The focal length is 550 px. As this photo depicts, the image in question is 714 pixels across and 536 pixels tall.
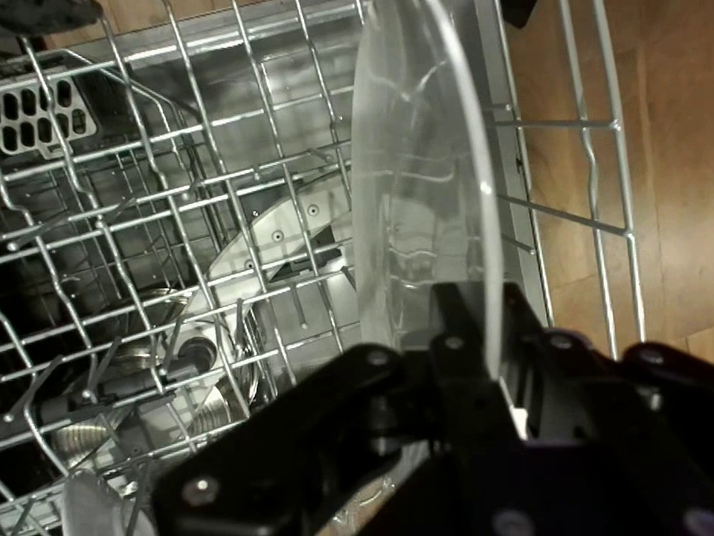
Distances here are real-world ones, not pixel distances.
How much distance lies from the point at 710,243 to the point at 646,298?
18.2 centimetres

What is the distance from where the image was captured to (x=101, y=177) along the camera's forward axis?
2.533 feet

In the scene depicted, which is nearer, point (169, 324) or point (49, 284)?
point (169, 324)

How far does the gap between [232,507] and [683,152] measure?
4.029 ft

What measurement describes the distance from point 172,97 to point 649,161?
89.0 centimetres

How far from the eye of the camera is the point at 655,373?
113 millimetres

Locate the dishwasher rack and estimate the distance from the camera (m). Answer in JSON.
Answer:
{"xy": [618, 126], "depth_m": 0.271}

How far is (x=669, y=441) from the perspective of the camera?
0.283 ft

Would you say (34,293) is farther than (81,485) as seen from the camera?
Yes

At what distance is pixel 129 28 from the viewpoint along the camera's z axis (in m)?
0.90

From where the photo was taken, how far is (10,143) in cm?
54.5

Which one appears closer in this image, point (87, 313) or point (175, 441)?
point (175, 441)

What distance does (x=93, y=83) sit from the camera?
1.880ft

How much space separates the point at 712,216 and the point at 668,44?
1.213ft

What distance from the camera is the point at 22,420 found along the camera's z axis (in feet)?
1.26

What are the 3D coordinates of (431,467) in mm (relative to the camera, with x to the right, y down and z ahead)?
(13, 34, 91)

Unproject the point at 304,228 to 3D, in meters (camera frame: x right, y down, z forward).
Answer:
(-0.039, -0.029, 0.409)

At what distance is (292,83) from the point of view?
77.8 centimetres
